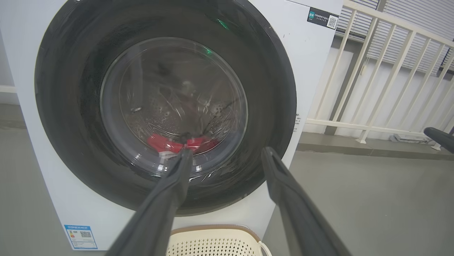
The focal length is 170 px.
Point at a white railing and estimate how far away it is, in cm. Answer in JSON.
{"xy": [367, 127], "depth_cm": 145.6}
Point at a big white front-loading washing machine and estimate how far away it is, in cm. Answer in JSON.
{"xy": [149, 76], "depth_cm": 36.6}
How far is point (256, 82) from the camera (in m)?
0.329
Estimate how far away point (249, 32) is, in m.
0.283
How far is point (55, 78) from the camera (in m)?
0.266
